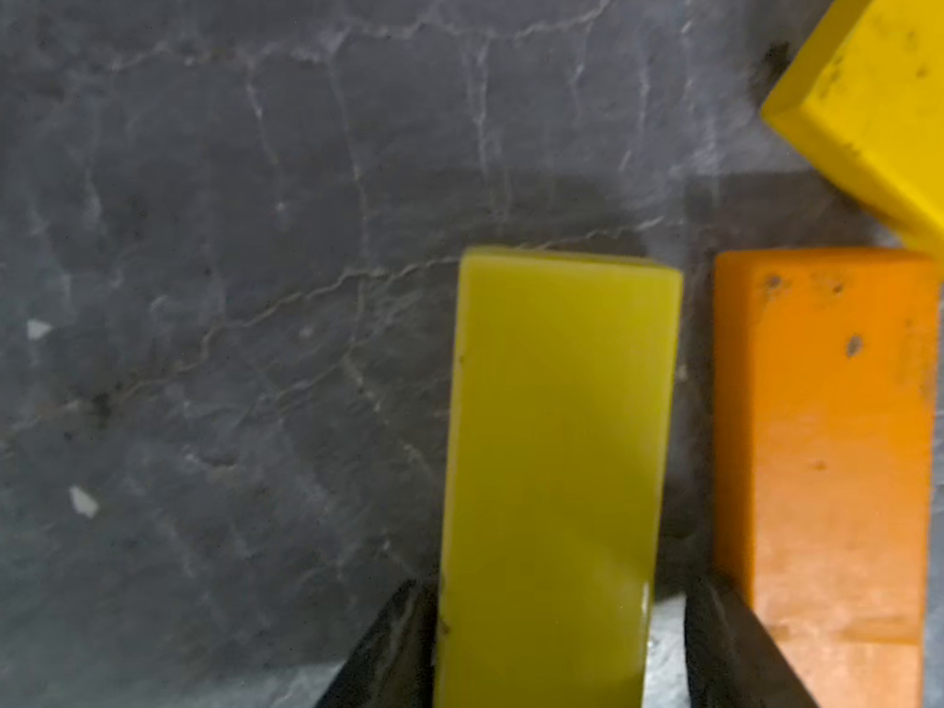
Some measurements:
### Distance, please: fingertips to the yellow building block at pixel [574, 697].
13 mm.

